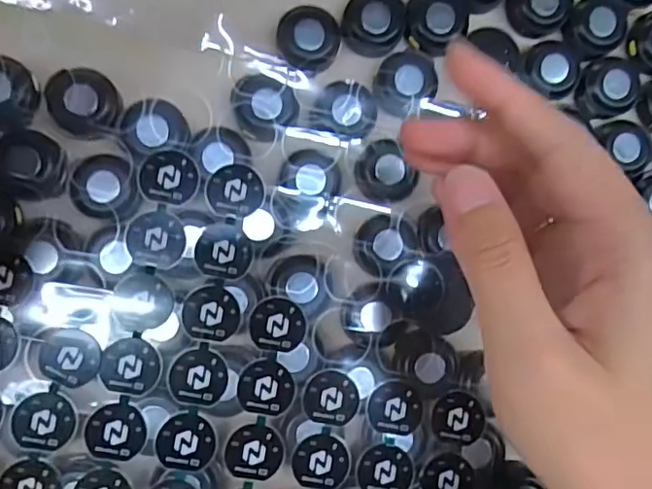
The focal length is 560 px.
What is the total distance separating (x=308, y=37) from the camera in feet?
0.832

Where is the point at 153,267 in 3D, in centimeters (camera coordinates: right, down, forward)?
(-7.4, 1.0, 23.9)

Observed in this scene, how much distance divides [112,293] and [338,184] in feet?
0.357

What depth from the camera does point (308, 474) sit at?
0.784ft

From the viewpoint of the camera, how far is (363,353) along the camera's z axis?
9.71 inches

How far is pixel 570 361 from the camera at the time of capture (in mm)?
147

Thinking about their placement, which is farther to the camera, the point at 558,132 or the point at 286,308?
the point at 286,308

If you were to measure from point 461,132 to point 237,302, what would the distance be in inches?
4.70

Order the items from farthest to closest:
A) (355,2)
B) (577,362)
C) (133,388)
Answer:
1. (355,2)
2. (133,388)
3. (577,362)

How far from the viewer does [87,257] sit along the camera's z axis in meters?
0.238

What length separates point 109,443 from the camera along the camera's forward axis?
0.231 metres

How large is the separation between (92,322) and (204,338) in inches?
1.84

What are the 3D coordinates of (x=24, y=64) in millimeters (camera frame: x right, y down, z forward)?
(-128, -77, 238)

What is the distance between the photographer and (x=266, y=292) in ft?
0.802

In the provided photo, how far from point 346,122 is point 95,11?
12.0 centimetres

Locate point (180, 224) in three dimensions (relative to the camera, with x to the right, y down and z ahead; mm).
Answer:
(-63, -9, 242)

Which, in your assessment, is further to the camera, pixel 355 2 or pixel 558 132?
pixel 355 2

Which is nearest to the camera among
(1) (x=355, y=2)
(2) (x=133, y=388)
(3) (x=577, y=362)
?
(3) (x=577, y=362)

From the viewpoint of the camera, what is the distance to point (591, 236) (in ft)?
0.512

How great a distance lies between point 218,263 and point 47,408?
91 millimetres

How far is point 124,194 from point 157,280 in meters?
0.040

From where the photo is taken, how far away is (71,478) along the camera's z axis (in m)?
0.229

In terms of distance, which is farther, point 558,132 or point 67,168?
point 67,168
